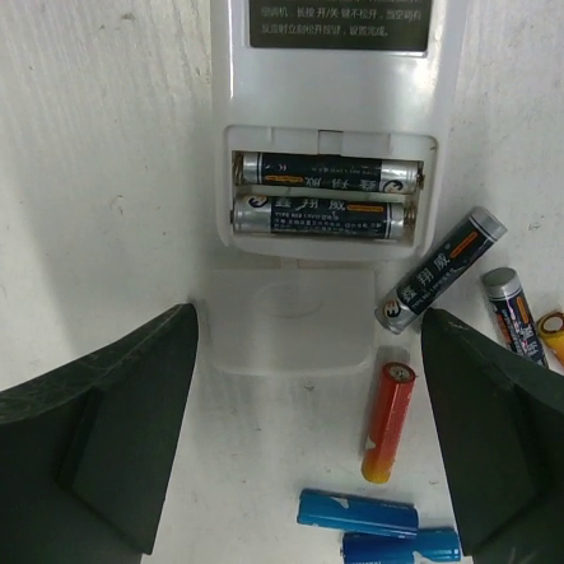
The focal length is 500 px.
Measured along the approach axis, the fingertips are short of the small dark label at (310,3) by 2 centimetres.
